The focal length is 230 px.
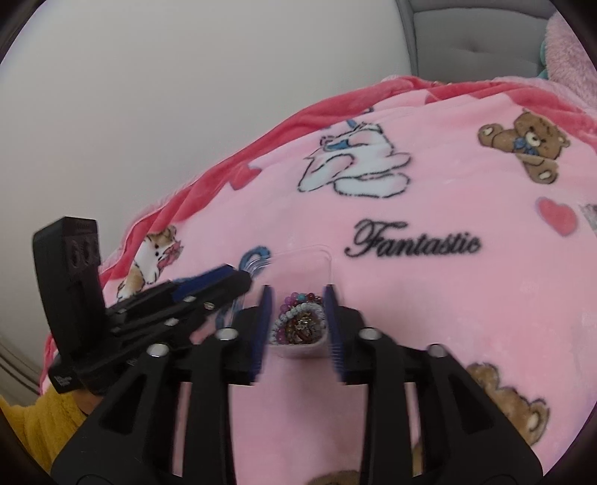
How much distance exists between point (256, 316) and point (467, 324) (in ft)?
0.64

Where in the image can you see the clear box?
(306, 257)

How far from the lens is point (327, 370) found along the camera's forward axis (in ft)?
0.62

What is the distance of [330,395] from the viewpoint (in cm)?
17.0

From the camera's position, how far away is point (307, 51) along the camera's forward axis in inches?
23.06

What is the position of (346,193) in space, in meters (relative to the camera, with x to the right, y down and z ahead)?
(0.070, -0.060, 0.315)

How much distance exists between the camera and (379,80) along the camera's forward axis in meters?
0.73

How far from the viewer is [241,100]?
2.003 feet

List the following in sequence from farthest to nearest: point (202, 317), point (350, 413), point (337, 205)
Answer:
point (337, 205) → point (350, 413) → point (202, 317)

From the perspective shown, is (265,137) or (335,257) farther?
(265,137)

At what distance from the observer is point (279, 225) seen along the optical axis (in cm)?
34.1

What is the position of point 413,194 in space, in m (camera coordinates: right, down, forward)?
(0.156, -0.055, 0.278)

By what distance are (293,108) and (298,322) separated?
2.279 ft

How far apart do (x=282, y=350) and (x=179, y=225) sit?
38.9cm

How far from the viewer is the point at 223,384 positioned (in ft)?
0.18

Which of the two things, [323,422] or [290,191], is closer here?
[323,422]

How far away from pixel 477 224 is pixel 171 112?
2.496ft

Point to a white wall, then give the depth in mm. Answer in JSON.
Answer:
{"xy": [149, 93], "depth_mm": 475}

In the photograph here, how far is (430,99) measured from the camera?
1.474 ft
